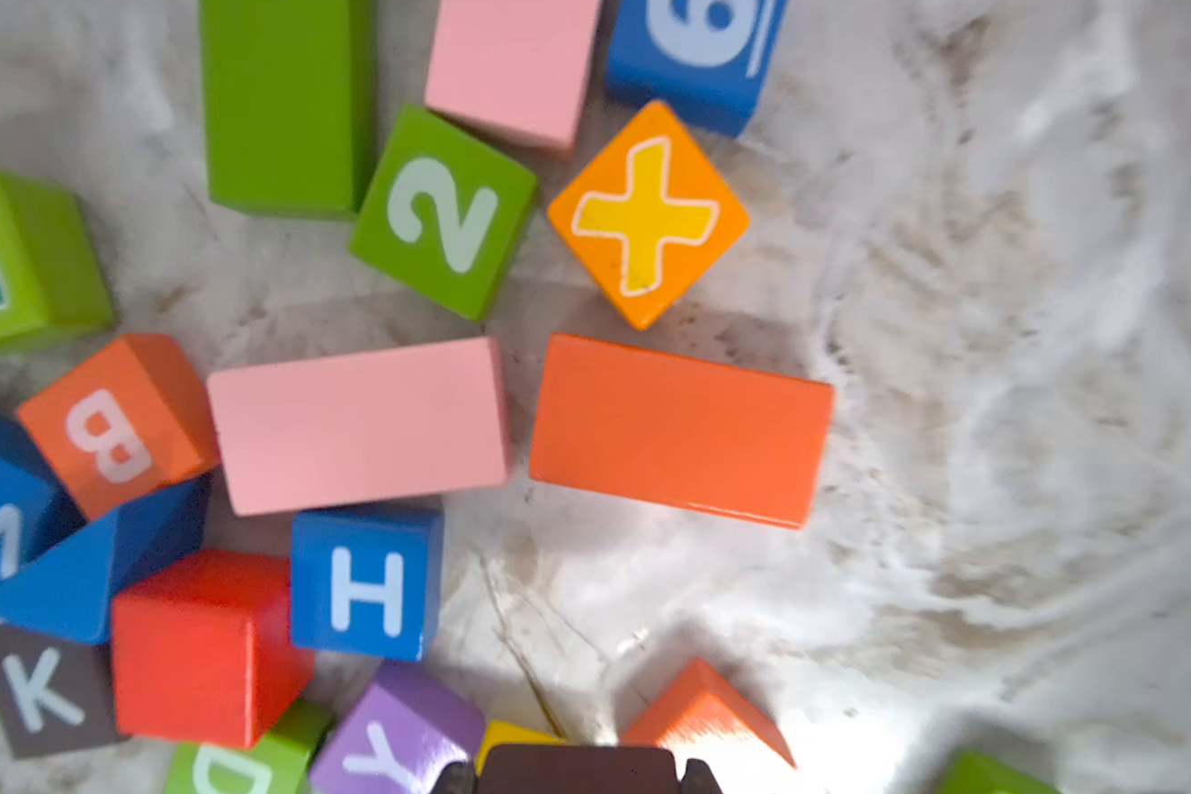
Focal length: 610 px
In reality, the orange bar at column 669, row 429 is 3 cm wide.
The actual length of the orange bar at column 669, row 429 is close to 6 cm.
